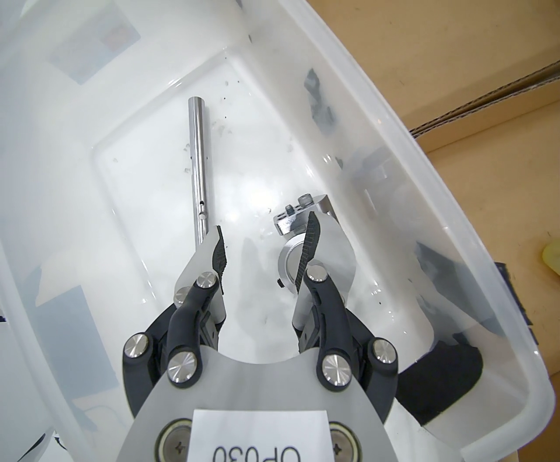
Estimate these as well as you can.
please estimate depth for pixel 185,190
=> 18.6 centimetres
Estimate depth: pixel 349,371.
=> 5.7 centimetres
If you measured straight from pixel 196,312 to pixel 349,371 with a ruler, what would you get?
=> 5.2 centimetres
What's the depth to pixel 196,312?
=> 7.5 centimetres
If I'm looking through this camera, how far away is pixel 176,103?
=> 18.9 centimetres
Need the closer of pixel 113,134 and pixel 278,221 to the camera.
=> pixel 278,221
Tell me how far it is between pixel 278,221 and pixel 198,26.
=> 19.5 centimetres
